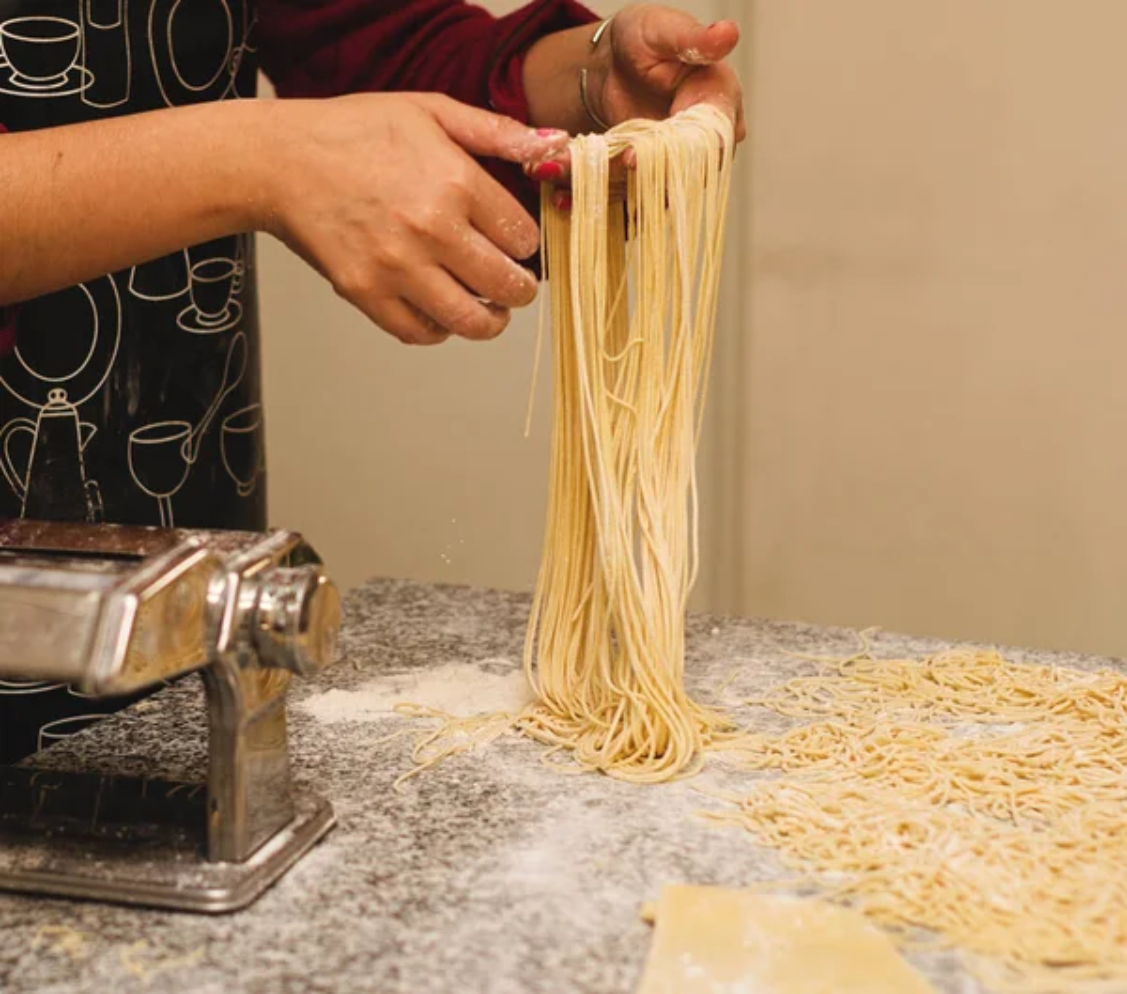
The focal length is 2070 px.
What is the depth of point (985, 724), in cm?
88.7
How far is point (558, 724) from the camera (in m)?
0.885
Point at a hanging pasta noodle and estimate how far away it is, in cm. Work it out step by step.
Position in the image: (620, 455)
Edges: (592, 765), (660, 123)
Apparent size = √((660 - 592)² + (765 - 123)²) = 646 px
Real size ≈ 28.0 cm
Depth = focal length · real size / apparent size = 2070 · 28.0 / 646 = 89.7 cm
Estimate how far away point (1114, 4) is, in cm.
134.1
